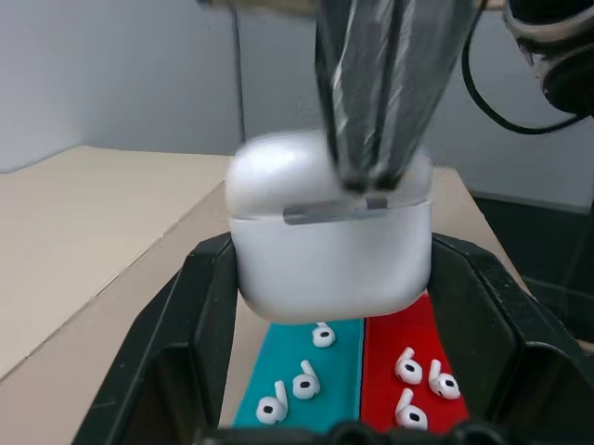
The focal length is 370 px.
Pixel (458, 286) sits 7.9 centimeters from the camera.
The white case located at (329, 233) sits 8.5 centimeters from the camera.
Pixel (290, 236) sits 8.6 centimeters from the camera.
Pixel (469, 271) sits 7.4 centimeters from the camera.
